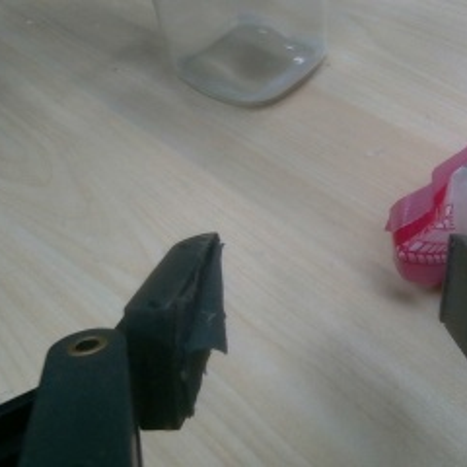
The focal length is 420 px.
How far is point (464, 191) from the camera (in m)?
0.134
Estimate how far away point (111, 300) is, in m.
0.156
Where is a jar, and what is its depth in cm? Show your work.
Pixel: (246, 43)
Endpoints: (170, 52), (323, 52)
Size in the image = 323 - 170 = 153 px
True size ~ 9.0 cm
Depth = focal length * true size / size in the image = 420 * 9.0 / 153 = 24.7 cm
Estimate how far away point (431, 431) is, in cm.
12.7
